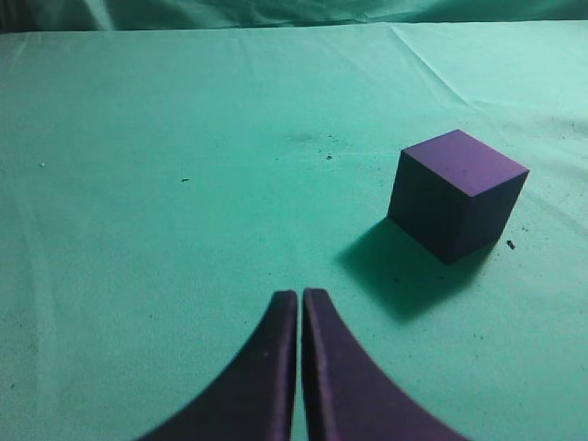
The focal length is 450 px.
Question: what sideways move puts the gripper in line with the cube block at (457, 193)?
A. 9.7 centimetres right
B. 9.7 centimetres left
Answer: A

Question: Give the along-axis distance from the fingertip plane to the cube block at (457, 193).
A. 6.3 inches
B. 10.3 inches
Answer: A

